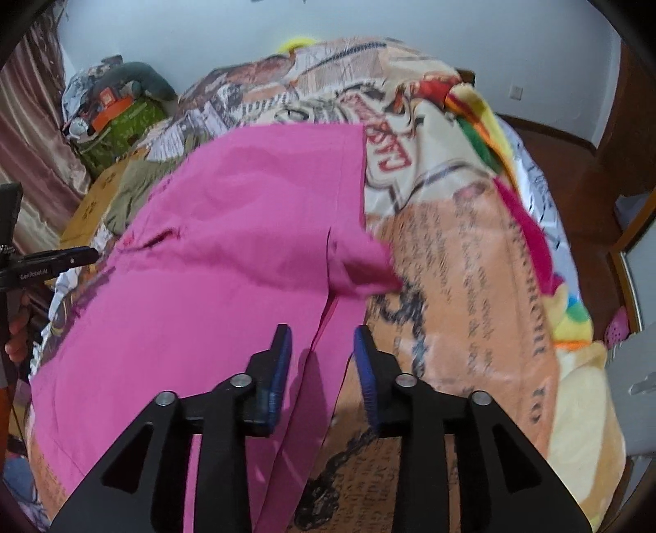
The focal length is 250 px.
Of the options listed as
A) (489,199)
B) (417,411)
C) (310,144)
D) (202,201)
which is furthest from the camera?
(310,144)

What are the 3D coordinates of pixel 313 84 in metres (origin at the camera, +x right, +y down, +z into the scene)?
(-0.016, -0.396, 0.428)

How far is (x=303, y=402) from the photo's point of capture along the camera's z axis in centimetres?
13.1

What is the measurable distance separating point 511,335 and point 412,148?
218 mm

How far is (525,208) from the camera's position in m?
0.188

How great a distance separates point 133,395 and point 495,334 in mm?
258

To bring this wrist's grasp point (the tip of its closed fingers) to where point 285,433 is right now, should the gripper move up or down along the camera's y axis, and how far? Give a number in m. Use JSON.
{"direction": "down", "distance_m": 0.052}

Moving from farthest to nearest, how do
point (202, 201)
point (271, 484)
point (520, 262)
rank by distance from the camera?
point (202, 201) > point (520, 262) > point (271, 484)

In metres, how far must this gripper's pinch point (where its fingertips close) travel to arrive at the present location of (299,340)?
0.033

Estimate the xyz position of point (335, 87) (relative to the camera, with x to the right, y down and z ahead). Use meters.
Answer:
(0.030, -0.363, 0.403)

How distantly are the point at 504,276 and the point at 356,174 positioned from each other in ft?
0.575

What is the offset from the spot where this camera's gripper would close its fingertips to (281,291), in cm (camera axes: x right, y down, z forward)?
(-3.0, -2.2, 5.8)

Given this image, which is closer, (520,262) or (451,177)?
(520,262)

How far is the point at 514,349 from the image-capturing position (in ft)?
0.418

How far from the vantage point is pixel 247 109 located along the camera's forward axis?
0.486 meters

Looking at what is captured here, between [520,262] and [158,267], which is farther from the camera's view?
[158,267]

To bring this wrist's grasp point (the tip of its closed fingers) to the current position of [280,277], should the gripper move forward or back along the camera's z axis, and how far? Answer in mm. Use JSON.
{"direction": "forward", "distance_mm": 59}

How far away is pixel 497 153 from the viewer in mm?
240

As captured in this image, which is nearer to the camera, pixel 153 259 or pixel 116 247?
pixel 153 259

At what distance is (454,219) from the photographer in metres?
0.193

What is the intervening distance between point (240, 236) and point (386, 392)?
0.158 metres

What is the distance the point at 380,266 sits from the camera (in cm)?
17.6

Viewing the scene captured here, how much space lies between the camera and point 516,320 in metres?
0.136

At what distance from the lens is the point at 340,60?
1.302 feet

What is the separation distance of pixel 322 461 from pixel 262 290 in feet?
0.414

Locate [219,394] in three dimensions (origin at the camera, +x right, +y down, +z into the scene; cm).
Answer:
(-3.2, 3.9, 7.0)

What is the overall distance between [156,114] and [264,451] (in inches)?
74.27
